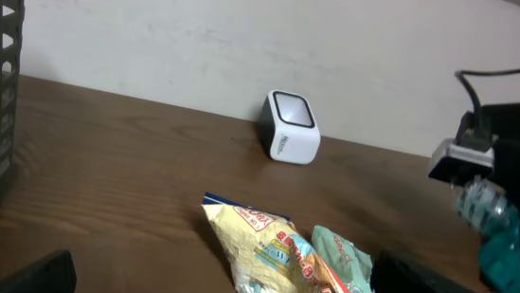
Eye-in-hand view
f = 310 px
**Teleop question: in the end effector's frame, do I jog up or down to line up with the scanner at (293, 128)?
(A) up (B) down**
B

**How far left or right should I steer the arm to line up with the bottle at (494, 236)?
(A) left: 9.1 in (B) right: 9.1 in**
B

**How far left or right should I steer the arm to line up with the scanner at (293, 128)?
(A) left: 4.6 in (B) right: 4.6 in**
B

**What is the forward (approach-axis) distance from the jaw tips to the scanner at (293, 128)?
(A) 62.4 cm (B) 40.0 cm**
B

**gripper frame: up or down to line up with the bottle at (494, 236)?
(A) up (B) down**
B

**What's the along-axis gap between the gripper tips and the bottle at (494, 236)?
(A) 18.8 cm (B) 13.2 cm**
B

